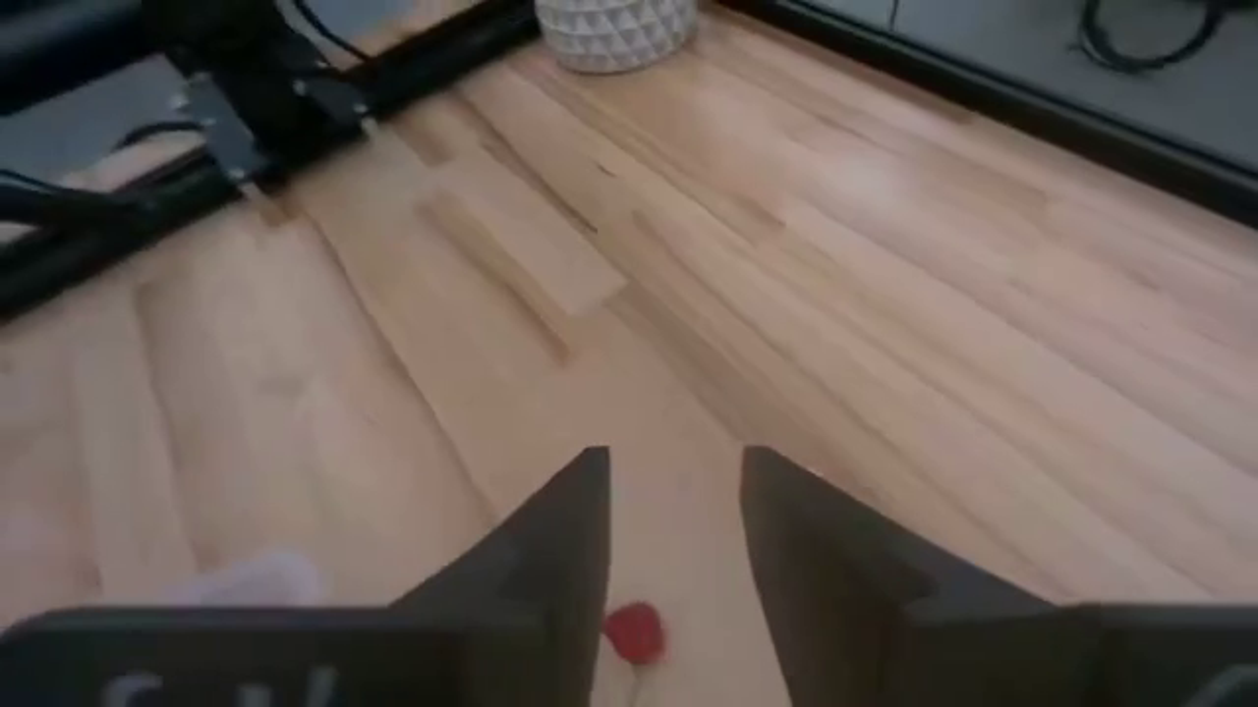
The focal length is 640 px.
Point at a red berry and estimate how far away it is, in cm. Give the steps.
Location: (631, 625)
Endpoints: (621, 609), (655, 659)
Size in the image = √((655 - 621)² + (659 - 609)²) = 60 px
True size ≈ 2.4 cm
Depth = focal length · true size / size in the image = 640 · 2.4 / 60 = 25.6 cm
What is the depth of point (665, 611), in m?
0.265
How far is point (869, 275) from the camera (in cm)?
35.0
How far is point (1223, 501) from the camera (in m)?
0.251
